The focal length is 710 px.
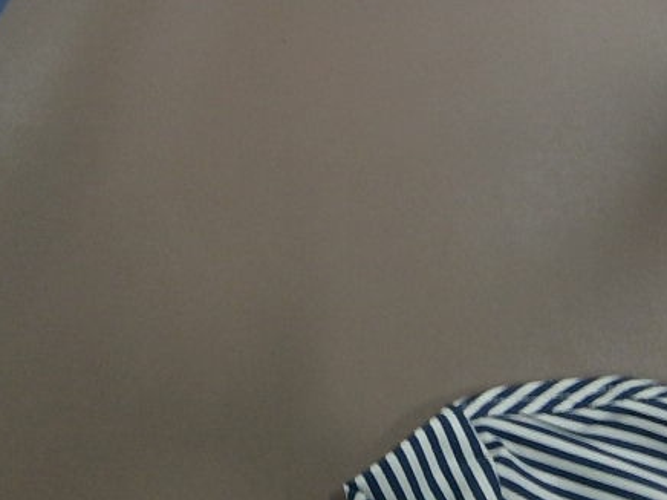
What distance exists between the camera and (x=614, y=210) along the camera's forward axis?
288mm

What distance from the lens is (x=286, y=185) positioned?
0.273m

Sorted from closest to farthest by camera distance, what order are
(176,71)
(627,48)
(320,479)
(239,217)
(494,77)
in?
(320,479) < (239,217) < (176,71) < (494,77) < (627,48)

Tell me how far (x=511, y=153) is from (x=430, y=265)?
6.7cm

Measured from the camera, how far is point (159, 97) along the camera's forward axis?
0.285 m

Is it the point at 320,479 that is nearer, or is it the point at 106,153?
the point at 320,479

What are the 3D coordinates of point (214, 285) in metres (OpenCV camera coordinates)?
(-0.041, 0.012, 0.249)

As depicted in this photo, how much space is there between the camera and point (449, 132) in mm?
296

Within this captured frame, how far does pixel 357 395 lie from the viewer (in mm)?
237

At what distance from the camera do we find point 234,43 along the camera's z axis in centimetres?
30.3

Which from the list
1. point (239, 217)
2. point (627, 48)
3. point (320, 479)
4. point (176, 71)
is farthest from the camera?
point (627, 48)

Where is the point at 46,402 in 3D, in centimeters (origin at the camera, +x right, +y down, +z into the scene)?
(-8.8, 4.7, 22.3)

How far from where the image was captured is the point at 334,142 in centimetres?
28.5

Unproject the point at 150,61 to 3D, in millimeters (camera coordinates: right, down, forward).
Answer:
(-75, -77, 292)

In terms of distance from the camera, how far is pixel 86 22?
0.978 ft

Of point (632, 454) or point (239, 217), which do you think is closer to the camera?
point (632, 454)

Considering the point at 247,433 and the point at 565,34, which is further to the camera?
the point at 565,34

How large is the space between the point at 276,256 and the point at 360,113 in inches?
3.01

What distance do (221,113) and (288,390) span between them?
0.381 ft

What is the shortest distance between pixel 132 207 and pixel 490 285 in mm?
134

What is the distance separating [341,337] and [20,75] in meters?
0.163

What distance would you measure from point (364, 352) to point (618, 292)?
10.3cm

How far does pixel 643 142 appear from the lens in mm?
308
